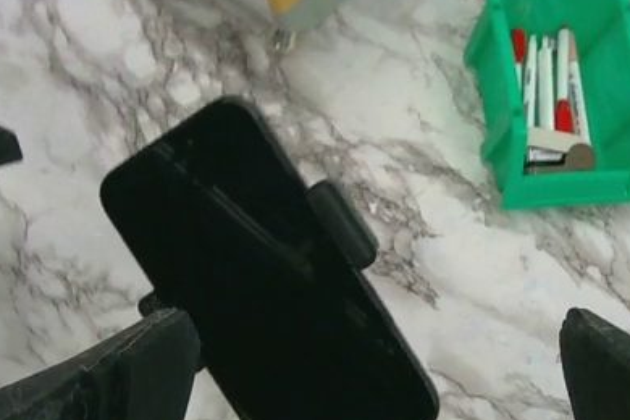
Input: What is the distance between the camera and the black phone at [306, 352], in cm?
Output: Around 23.6 cm
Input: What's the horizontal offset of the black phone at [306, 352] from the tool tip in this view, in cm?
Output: Left 2.9 cm
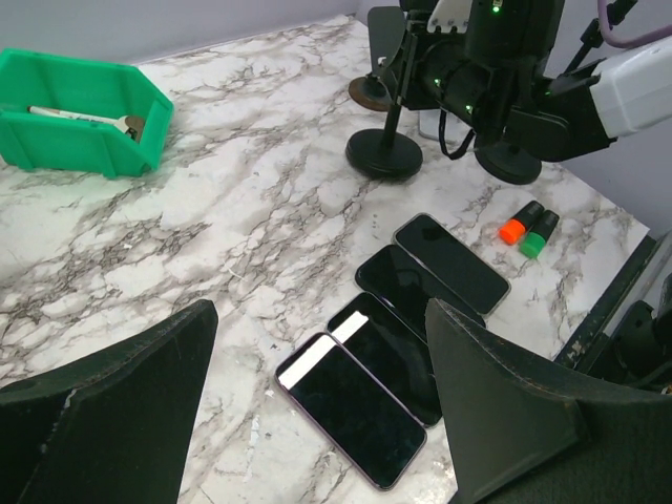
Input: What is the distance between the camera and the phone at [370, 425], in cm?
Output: Around 37.8 cm
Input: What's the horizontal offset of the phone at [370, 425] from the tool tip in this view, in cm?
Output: Right 3.5 cm
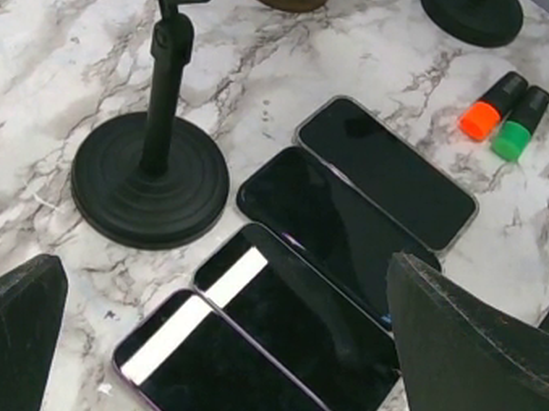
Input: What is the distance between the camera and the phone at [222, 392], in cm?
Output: Around 38.1 cm
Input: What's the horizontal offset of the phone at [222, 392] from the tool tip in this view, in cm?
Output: Left 1.3 cm
